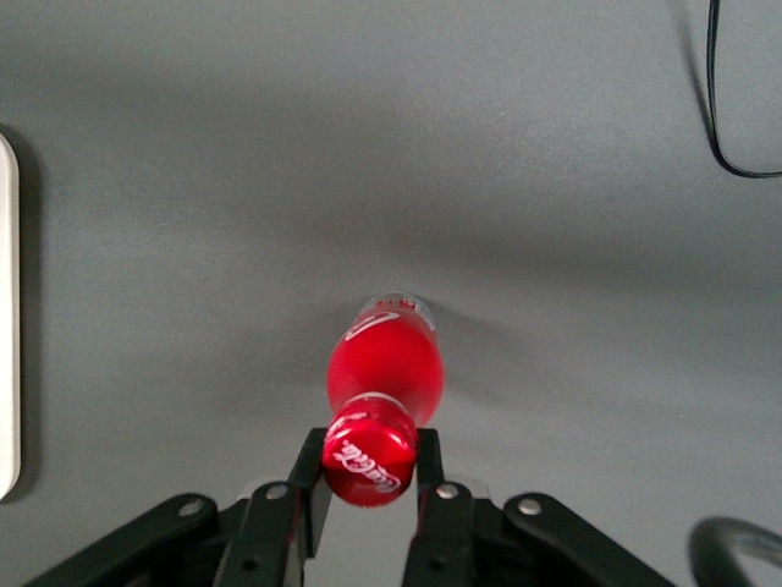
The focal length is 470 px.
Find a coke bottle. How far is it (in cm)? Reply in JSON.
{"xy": [384, 378], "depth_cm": 17.0}
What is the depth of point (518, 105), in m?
0.294
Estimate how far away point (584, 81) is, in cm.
29.2
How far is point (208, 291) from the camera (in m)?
0.311
